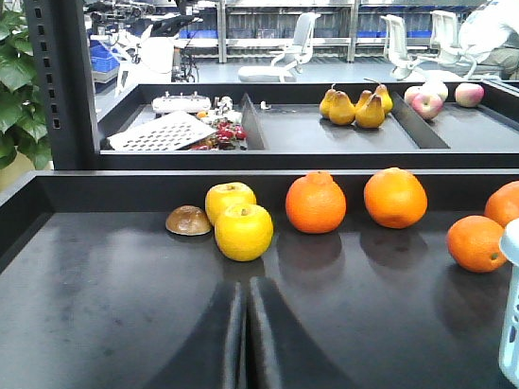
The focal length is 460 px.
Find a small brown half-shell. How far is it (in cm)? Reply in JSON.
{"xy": [188, 221], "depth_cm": 71.6}
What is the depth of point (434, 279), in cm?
60.2
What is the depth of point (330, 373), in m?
0.08
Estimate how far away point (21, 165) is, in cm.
220.6
